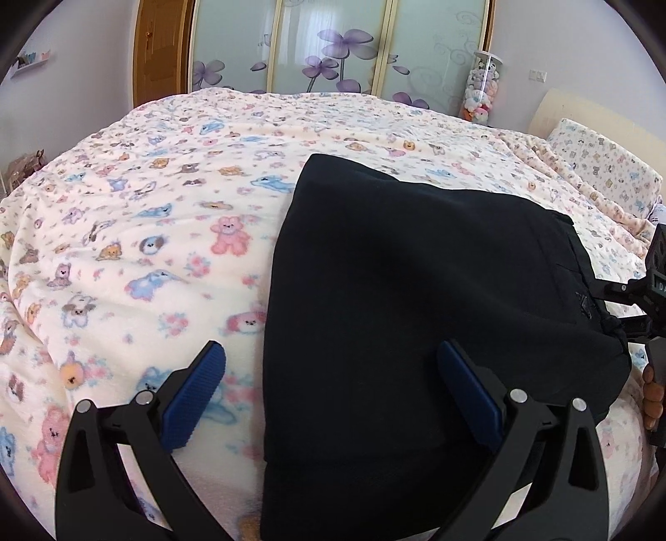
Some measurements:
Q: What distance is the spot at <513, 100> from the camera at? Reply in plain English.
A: From the lens, the spot at <513, 100> is about 118.7 centimeters away.
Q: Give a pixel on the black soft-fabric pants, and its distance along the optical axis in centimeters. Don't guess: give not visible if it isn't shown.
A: <425, 316>, 11.5 centimeters
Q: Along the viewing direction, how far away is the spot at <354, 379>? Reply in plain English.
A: Looking through the camera, the spot at <354, 379> is about 9.9 centimeters away.
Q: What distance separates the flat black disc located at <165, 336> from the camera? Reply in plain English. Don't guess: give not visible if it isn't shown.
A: not visible
